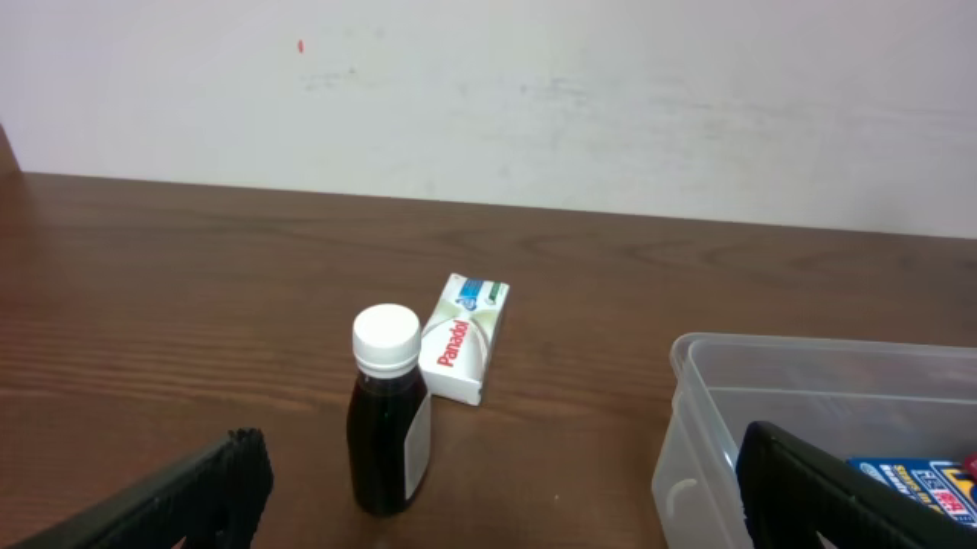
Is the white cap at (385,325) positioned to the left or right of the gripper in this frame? left
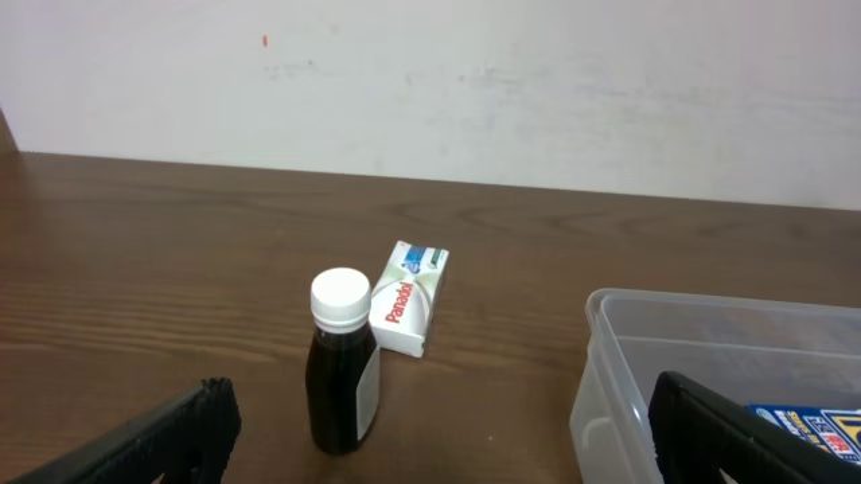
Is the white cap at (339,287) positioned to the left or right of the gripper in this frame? left
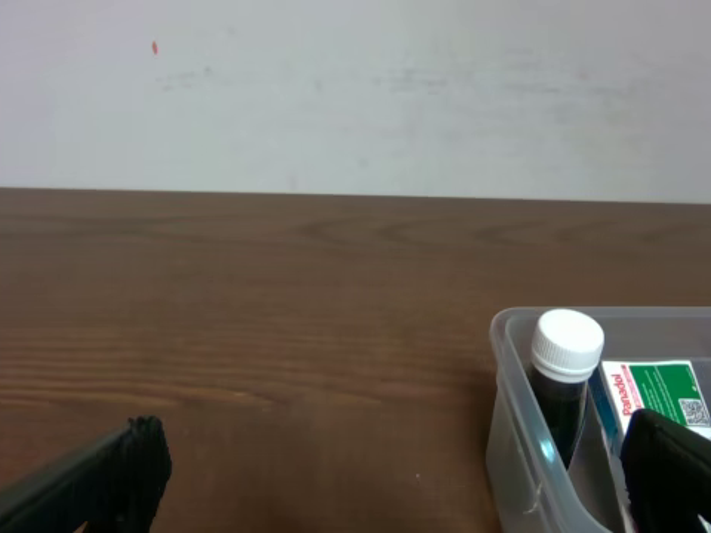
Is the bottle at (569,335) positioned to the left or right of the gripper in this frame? right
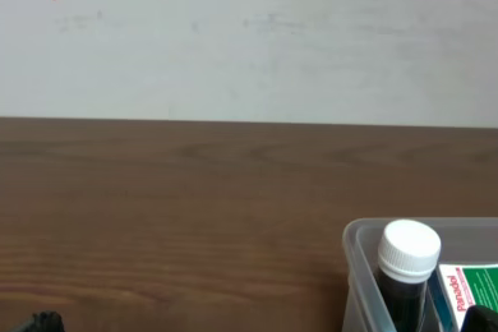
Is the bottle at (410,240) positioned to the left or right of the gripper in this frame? right
